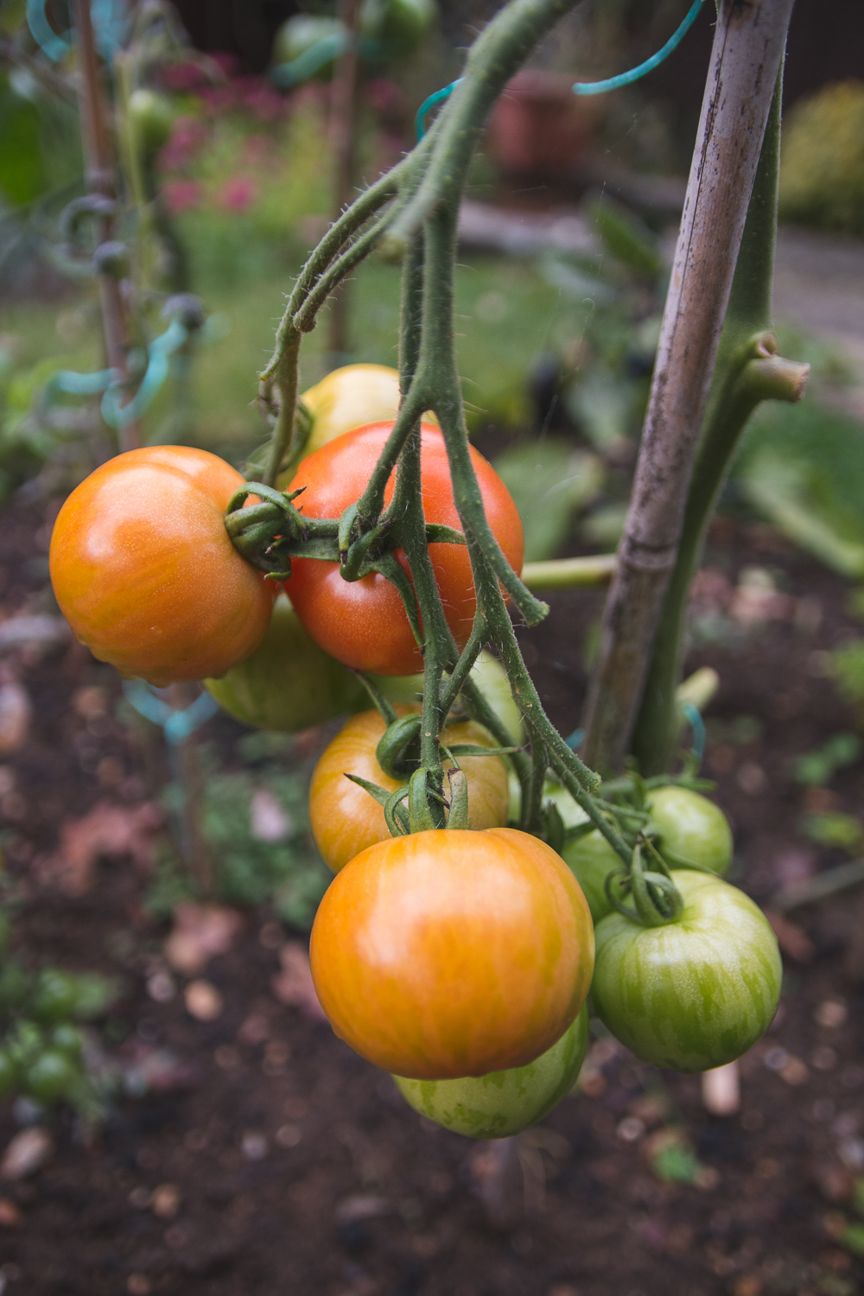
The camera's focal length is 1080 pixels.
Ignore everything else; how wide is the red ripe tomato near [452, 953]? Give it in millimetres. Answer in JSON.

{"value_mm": 60}

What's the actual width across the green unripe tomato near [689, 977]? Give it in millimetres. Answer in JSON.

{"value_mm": 49}

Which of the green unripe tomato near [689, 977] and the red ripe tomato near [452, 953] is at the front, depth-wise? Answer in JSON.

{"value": "red ripe tomato"}

